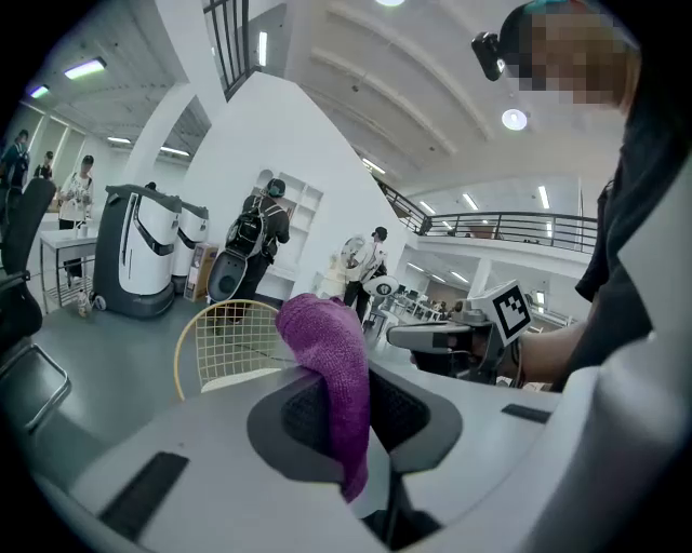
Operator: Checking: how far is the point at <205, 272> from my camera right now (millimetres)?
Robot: I'd say 1630 millimetres.
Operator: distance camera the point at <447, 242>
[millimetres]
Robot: Roughly 4066 millimetres from the viewpoint.
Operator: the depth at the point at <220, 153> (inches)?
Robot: Maybe 68.1 inches.
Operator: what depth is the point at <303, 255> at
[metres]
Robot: Looks like 2.510 metres.
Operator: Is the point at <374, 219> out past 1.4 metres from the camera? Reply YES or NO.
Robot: YES.
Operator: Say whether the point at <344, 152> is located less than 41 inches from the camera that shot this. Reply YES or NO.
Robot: NO.
